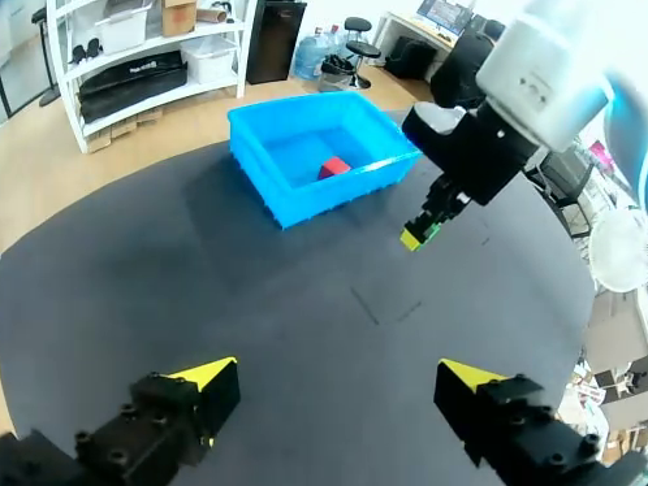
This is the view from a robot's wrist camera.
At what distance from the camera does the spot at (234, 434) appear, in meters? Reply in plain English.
The spot at (234, 434) has a depth from the camera of 0.196 m.

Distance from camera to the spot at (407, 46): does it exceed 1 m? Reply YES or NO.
YES.

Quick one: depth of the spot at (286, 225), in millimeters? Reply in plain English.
The distance between the lens and the spot at (286, 225) is 318 mm.

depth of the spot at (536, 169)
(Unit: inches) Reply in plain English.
From the viewpoint of this photo, the spot at (536, 169) is 49.1 in away.

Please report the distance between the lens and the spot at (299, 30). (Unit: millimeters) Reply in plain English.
The range from the camera to the spot at (299, 30) is 1573 mm.

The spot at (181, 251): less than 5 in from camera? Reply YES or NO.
NO.

